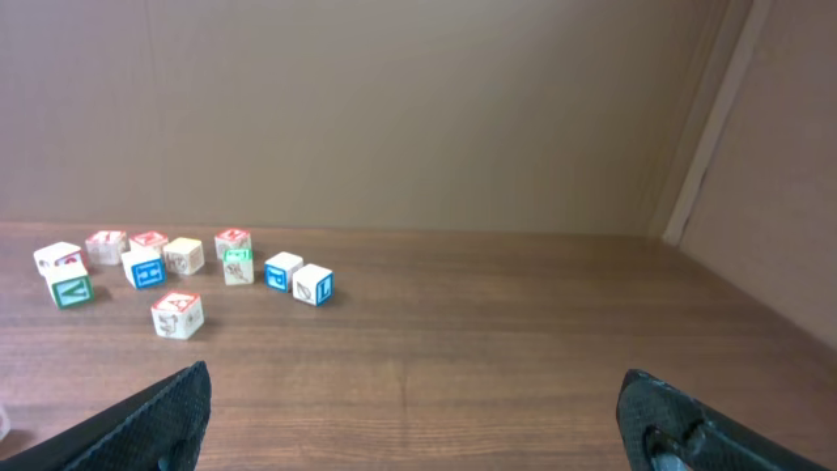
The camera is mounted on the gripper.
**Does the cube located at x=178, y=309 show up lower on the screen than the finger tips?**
No.

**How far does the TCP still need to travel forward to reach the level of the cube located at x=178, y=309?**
0.237 metres.

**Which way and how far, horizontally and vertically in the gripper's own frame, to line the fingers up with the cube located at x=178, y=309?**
Left 0.209 metres, then down 0.143 metres.

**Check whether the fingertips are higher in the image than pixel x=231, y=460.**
Yes.

